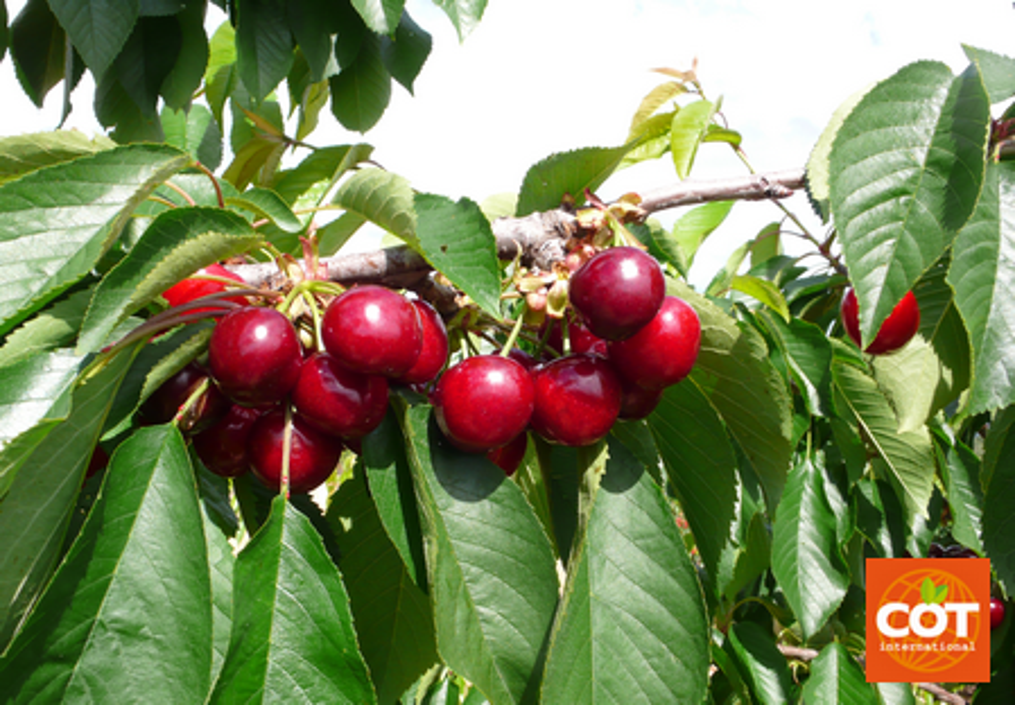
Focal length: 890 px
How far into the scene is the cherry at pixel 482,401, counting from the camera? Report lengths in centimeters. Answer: 22.0
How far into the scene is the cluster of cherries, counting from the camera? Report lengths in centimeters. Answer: 23.1
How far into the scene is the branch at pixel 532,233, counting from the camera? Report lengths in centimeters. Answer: 27.8
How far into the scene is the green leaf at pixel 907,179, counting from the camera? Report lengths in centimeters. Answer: 23.5
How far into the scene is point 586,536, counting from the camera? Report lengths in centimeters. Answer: 23.0
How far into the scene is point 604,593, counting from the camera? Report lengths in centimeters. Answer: 22.8
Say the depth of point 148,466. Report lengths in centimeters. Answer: 21.2
